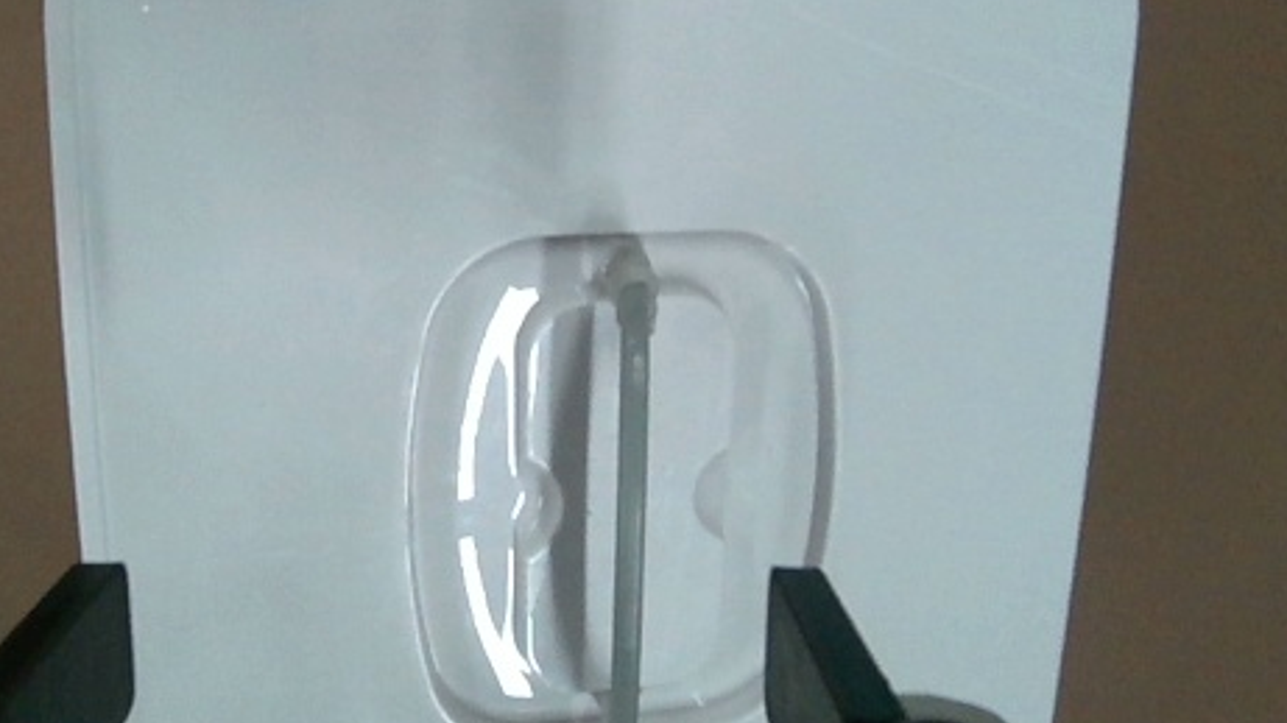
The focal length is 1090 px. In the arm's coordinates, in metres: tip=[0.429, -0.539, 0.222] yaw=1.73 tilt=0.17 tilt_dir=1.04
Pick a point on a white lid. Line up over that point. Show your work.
White lid: at (386, 65)
Where the gripper would land: (424, 434)
Offset right in the image ≈ -0.005 m
Offset up in the image ≈ 0.081 m
Image right, in the arm's axes = (cos(yaw), sin(yaw)) = (cos(1.73), sin(1.73)) = (-0.159, 0.987)
Image up, in the arm's axes = (-sin(yaw), cos(yaw)) = (-0.987, -0.159)
Move = offset right × image right + offset up × image up = -0.005 × (-0.159, 0.987) + 0.081 × (-0.987, -0.159) = (-0.079, -0.018) m
Goal = tip + move = (0.429, -0.539) + (-0.079, -0.018) = (0.350, -0.557) m
Length of the move = √((-0.079)² + (-0.018)²) = 0.081 m
Already lined up (within 0.02 m)? 0.081 ≥ 0.02, so no
